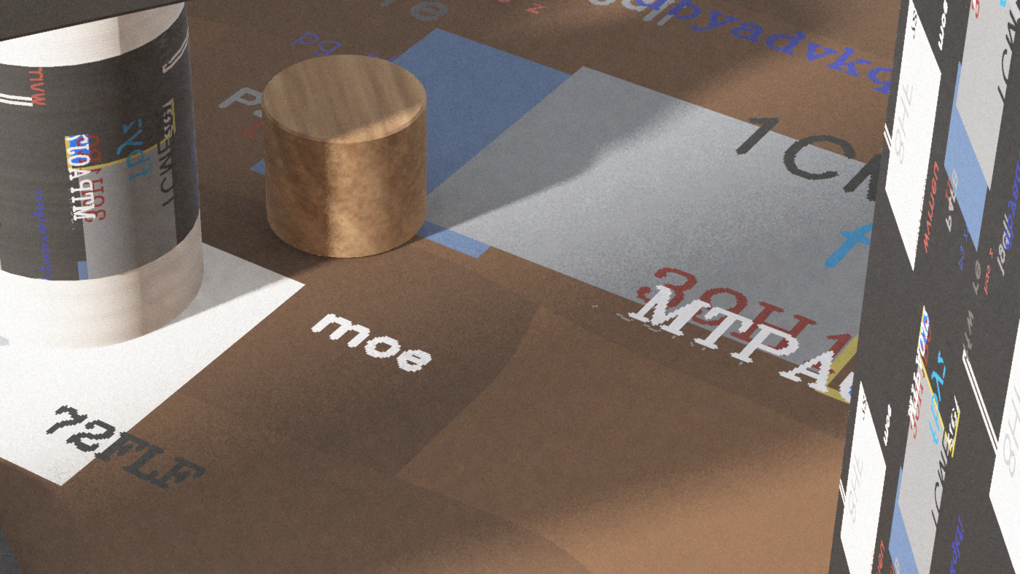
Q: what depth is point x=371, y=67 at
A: 475 millimetres.
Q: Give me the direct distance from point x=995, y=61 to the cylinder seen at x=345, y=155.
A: 229 millimetres.
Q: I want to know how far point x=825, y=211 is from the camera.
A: 486 millimetres.
